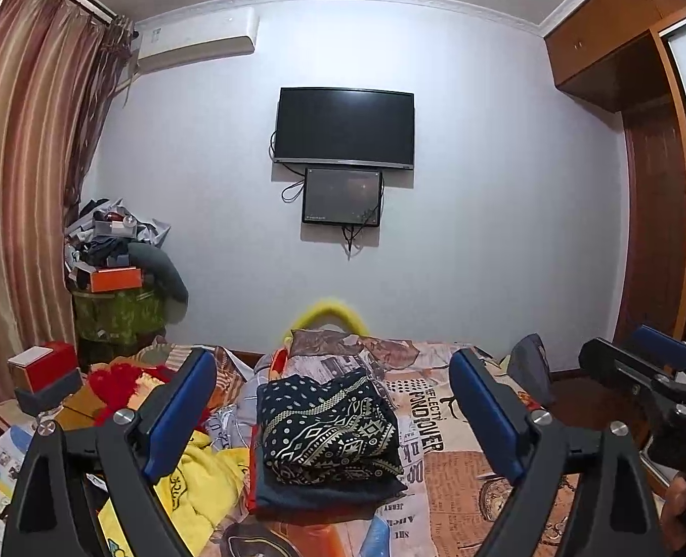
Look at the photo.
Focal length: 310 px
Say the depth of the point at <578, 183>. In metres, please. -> Approximately 1.547 m.
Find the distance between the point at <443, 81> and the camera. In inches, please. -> I'd estimate 57.8 in.
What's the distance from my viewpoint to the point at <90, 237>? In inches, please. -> About 50.8 in.
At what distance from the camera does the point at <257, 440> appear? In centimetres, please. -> That's 47.1 cm.
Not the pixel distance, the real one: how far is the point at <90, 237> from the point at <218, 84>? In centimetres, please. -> Around 116.4 cm.
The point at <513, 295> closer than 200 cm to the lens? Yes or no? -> Yes
